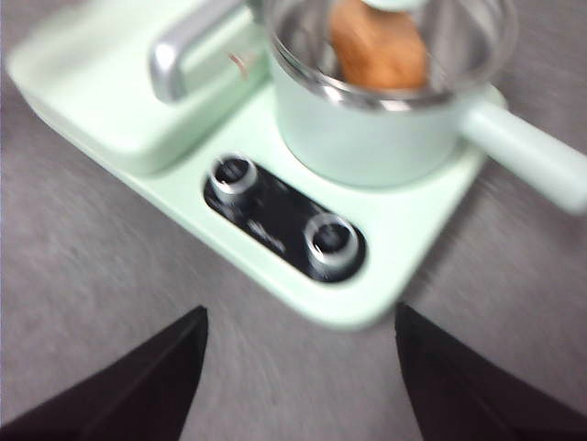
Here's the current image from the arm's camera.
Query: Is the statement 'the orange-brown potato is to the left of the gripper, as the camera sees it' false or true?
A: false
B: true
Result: A
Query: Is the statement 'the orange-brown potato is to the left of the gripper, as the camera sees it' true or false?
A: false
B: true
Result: A
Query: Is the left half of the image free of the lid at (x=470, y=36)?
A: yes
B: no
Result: A
